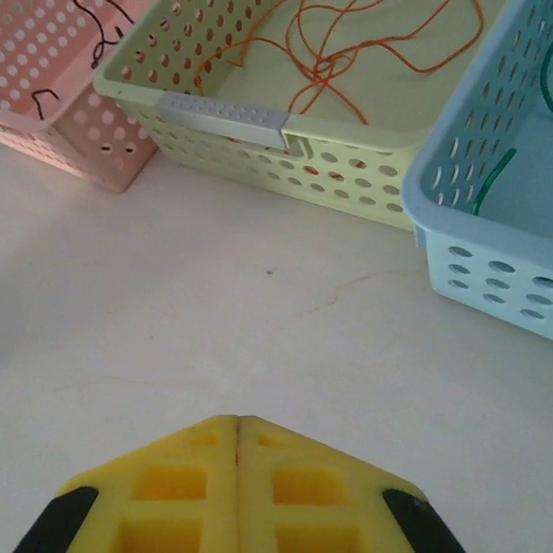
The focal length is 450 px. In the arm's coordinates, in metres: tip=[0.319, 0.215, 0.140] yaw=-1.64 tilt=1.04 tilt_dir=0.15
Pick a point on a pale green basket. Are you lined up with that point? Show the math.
Pale green basket: at (320, 158)
Spot straight below the gripper: (341, 493)
Error right in the picture: about 0.015 m (measured parallel to the ground, though from here the point appears left of the landing spot)
Error up in the picture: about 0.139 m
Picture right, in the arm's axes = (cos(yaw), sin(yaw)) = (cos(-1.64), sin(-1.64)) = (-0.069, -0.998)
Picture up, in the arm's axes = (-sin(yaw), cos(yaw)) = (0.998, -0.069)
Move = error right * picture right + error up * picture up = 0.015 * (-0.069, -0.998) + 0.139 * (0.998, -0.069) = (0.138, -0.025) m
Goal = tip + move = (0.319, 0.215) + (0.138, -0.025) = (0.457, 0.190) m
Distance to move = sqrt(0.138^2 + (-0.025)^2) = 0.140 m
Lined up (within 0.02 m)? 0.140 >= 0.02, so no
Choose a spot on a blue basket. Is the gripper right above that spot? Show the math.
Blue basket: at (523, 259)
Spot straight below the gripper: (341, 493)
Error right in the picture: about 0.073 m
Error up in the picture: about 0.053 m
Picture right, in the arm's axes = (cos(yaw), sin(yaw)) = (cos(-1.64), sin(-1.64)) = (-0.069, -0.998)
Picture up, in the arm's axes = (-sin(yaw), cos(yaw)) = (0.998, -0.069)
Move = error right * picture right + error up * picture up = 0.073 * (-0.069, -0.998) + 0.053 * (0.998, -0.069) = (0.048, -0.077) m
Goal = tip + move = (0.319, 0.215) + (0.048, -0.077) = (0.367, 0.138) m
Distance to move = sqrt(0.048^2 + (-0.077)^2) = 0.091 m
Lined up (within 0.02 m)? 0.091 >= 0.02, so no
